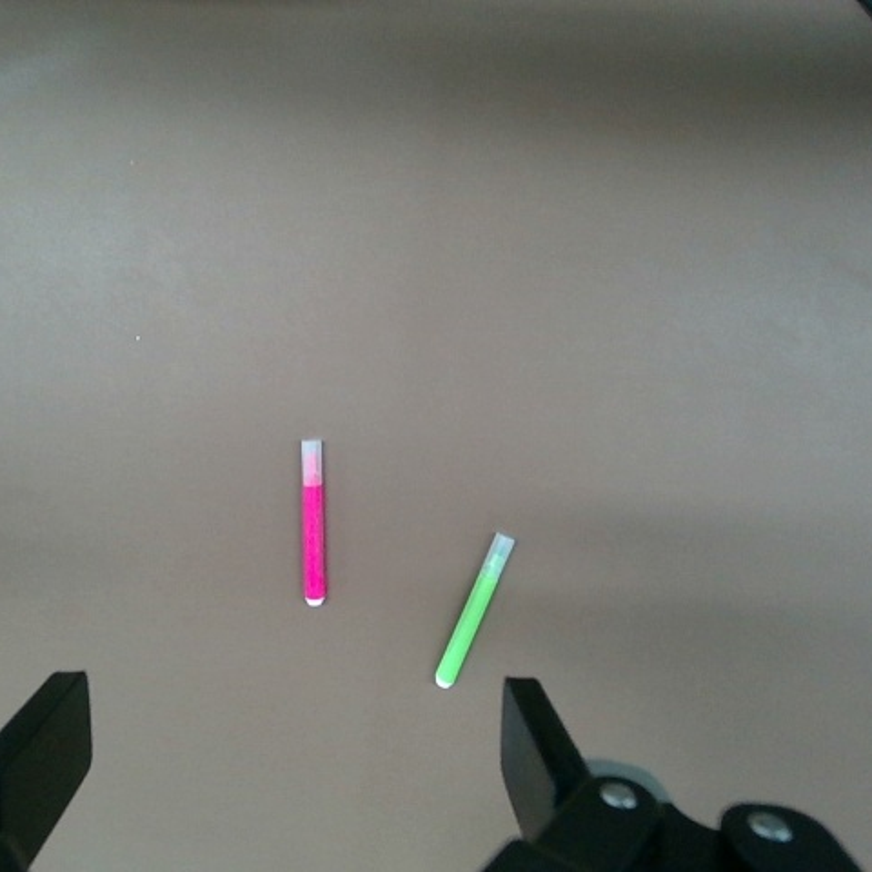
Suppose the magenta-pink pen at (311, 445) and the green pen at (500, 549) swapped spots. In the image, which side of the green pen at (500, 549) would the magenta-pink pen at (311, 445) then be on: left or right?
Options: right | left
right
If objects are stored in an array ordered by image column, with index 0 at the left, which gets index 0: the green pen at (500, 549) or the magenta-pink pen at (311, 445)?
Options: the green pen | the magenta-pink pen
the magenta-pink pen
